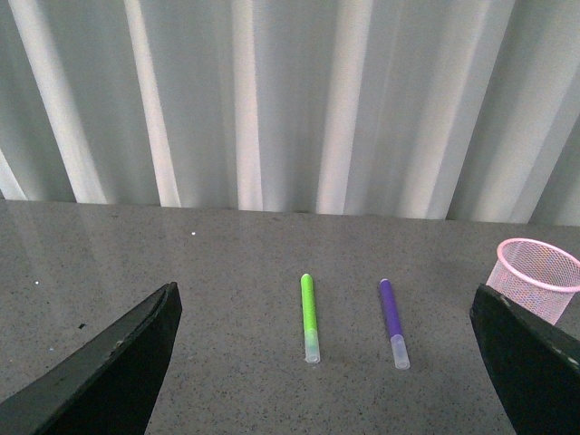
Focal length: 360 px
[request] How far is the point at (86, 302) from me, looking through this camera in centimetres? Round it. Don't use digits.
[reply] Forty-six centimetres
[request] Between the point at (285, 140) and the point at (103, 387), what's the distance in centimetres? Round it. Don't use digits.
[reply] Fifty-eight centimetres
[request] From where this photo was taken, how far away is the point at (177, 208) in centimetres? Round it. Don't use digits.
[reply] Sixty-eight centimetres
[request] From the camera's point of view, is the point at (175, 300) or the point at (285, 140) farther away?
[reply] The point at (285, 140)
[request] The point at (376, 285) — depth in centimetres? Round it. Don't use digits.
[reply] Fifty-one centimetres
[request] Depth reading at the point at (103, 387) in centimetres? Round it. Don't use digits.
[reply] Seven centimetres
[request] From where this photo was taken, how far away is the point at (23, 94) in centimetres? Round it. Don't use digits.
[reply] Sixty centimetres
